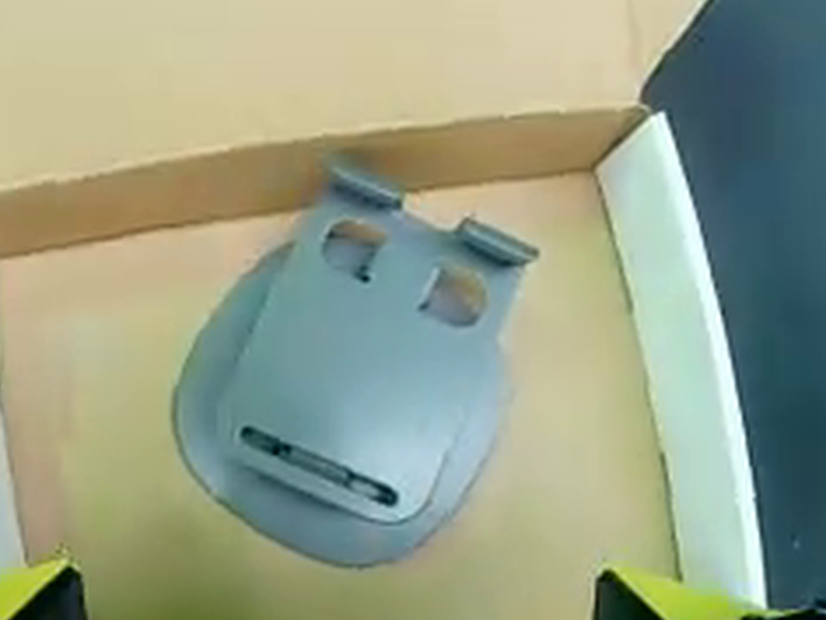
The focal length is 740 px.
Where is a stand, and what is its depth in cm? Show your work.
Location: (344, 408)
Endpoints: (281, 544), (416, 217)
Span in the image = √((416 - 281)² + (544 - 217)²) = 354 px
Physical span ≈ 9.1 cm
Distance from the camera = focal length · physical span / span in the image = 740 · 9.1 / 354 = 19.0 cm
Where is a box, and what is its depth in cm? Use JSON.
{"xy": [673, 331], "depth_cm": 18.5}
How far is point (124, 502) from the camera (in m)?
0.187
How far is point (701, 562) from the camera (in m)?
0.181
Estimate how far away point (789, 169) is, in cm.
22.4
